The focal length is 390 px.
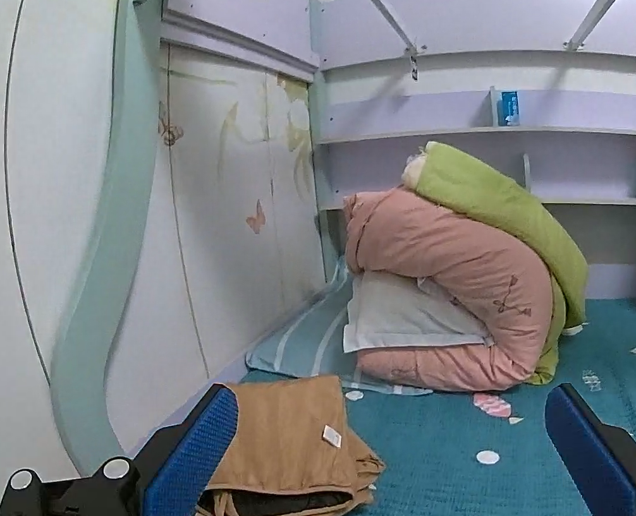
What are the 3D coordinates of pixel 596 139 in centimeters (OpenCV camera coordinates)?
(92.6, -42.9, 103.5)

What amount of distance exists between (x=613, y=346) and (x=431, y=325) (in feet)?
1.909

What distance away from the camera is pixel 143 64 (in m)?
0.654

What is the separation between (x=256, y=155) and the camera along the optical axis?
3.640 ft

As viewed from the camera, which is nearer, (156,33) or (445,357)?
(156,33)

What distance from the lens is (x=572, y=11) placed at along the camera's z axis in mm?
953

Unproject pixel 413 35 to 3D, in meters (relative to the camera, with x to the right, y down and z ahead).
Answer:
(0.310, -0.821, 1.227)

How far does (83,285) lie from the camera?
57.1cm

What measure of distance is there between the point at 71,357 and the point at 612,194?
1559mm

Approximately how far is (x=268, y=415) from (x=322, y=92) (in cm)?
122.4

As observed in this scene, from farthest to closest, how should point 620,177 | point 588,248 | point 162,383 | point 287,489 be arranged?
point 588,248 → point 620,177 → point 162,383 → point 287,489

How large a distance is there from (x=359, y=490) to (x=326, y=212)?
3.687 ft

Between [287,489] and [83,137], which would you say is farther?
[83,137]

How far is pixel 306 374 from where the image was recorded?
979 mm

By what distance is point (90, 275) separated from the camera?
58.2cm

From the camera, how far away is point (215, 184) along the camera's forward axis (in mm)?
956

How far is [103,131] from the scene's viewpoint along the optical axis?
2.056ft
